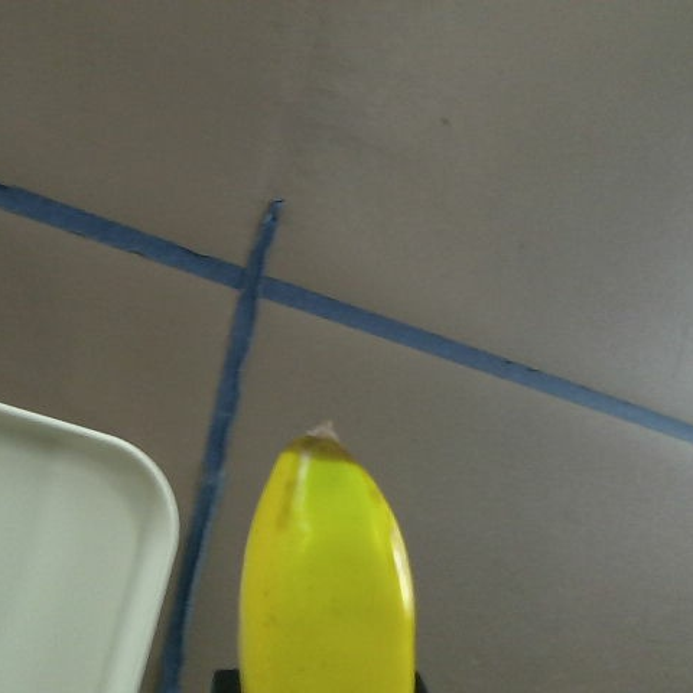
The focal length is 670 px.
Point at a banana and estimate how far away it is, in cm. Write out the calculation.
Position in the image: (325, 599)
Endpoints: (244, 558), (406, 558)
Apparent size = 406 - 244 = 162 px
True size ~ 4.0 cm
Depth = focal length * true size / apparent size = 670 * 4.0 / 162 = 16.5 cm
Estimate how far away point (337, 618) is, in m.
0.151
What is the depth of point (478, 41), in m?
0.340
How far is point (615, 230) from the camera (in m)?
0.365
